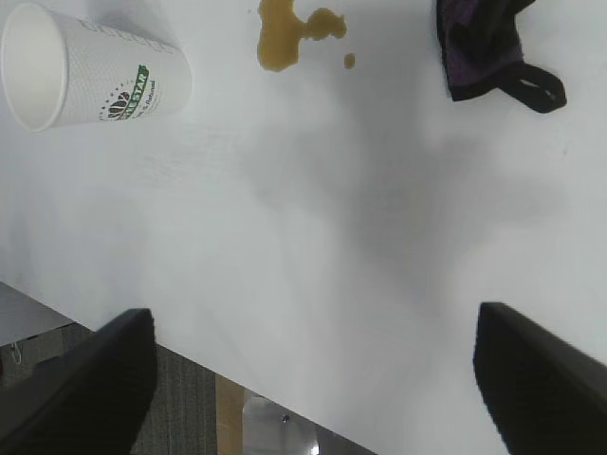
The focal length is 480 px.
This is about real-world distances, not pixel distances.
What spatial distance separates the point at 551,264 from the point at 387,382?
13.3 cm

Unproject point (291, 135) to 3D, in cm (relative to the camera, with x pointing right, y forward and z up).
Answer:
(-1.1, 35.0, 5.9)

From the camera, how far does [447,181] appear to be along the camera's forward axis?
0.290m

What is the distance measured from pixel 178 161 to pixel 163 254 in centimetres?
8.9

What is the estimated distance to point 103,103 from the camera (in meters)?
0.335

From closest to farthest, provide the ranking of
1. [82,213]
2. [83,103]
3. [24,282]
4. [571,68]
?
[571,68] < [83,103] < [82,213] < [24,282]

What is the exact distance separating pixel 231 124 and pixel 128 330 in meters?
0.294

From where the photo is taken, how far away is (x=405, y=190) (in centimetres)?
30.5

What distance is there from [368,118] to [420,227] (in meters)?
0.078

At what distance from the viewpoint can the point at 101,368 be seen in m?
0.093

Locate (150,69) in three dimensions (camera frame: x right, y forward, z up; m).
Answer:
(-0.115, 0.362, 0.108)

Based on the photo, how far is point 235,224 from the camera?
39.2 cm

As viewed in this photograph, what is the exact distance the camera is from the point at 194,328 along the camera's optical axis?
1.423 feet

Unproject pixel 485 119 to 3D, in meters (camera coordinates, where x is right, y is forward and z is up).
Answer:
(0.100, 0.274, 0.054)

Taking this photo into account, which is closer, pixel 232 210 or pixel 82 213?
pixel 232 210

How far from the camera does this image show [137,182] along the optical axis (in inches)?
17.98

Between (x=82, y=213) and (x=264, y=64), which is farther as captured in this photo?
(x=82, y=213)

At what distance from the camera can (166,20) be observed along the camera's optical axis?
409mm

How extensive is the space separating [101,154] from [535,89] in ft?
1.296

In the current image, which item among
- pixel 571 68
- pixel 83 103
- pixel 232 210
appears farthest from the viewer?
pixel 232 210

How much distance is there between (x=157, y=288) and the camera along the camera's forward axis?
0.457 m

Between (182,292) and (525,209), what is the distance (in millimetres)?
296
